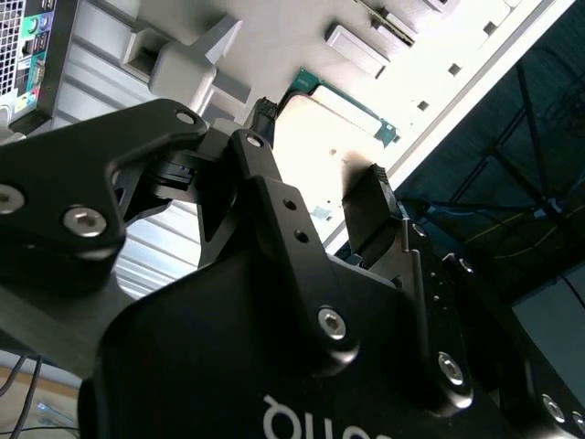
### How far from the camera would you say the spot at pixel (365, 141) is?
14.5 cm

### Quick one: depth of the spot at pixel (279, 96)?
33.7 cm

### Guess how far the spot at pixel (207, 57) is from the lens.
21.6 cm

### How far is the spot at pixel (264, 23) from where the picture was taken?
30.1 cm

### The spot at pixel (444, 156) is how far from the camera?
127.8 cm

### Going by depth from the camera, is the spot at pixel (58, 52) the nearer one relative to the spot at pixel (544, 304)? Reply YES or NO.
YES

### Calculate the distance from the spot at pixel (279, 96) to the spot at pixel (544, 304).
125.6 cm

